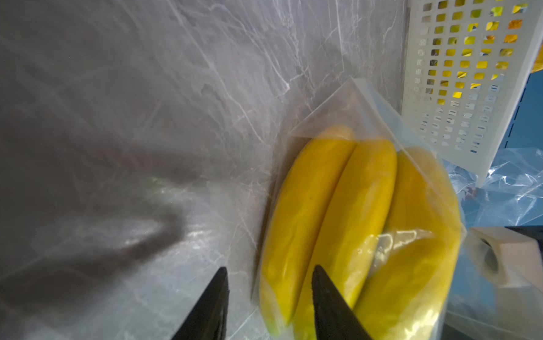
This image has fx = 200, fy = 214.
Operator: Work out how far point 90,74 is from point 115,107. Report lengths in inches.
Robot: About 0.4 inches.
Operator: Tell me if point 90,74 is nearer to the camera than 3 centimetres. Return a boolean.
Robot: False
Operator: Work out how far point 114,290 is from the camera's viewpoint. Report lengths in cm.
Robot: About 8.8 centimetres.
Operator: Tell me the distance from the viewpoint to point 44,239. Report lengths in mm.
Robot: About 68 millimetres.
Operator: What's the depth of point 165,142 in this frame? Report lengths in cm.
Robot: About 8.6 centimetres.
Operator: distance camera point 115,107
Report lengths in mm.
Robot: About 71 millimetres.
